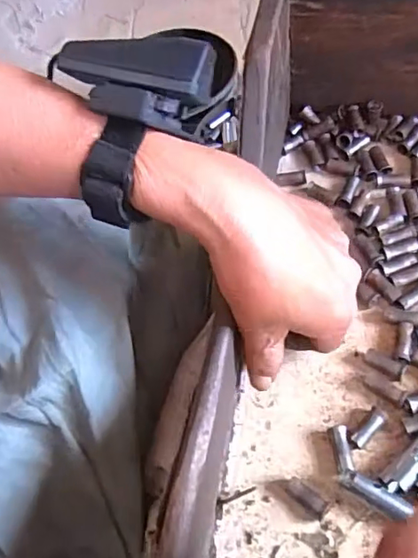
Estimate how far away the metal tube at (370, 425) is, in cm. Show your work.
Endpoints: (384, 411), (353, 446)
Actual size: about 2.7 cm
Apparent size = sqrt((384 - 353)^2 + (446 - 411)^2) = 47 px
Focal length: about 540 px
Depth = focal length * actual size / apparent size = 540 * 2.7 / 47 = 31.0 cm
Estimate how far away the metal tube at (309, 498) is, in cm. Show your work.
Endpoints: (287, 479), (325, 514)
Actual size: about 2.8 cm
Apparent size = sqrt((325 - 287)^2 + (514 - 479)^2) = 52 px
Depth = focal length * actual size / apparent size = 540 * 2.8 / 52 = 29.1 cm
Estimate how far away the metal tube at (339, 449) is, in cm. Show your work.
Endpoints: (335, 425), (347, 475)
Actual size: about 2.9 cm
Apparent size = sqrt((347 - 335)^2 + (475 - 425)^2) = 51 px
Depth = focal length * actual size / apparent size = 540 * 2.9 / 51 = 30.7 cm
